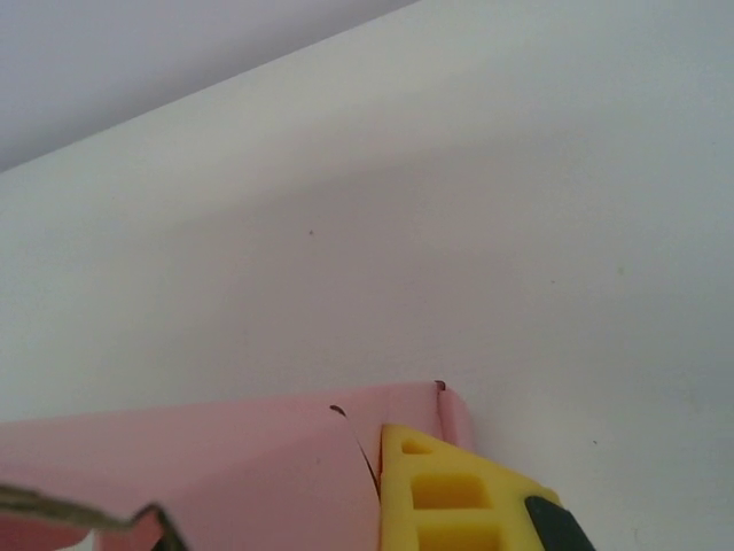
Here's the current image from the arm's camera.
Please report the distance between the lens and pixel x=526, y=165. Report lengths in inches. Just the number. 9.0
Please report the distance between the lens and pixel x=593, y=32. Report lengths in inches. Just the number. 9.8
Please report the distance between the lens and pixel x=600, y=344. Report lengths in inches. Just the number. 7.1
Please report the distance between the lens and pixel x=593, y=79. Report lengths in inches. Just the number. 9.3
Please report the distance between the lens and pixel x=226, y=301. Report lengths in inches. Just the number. 10.3
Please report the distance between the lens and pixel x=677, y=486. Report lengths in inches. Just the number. 6.0
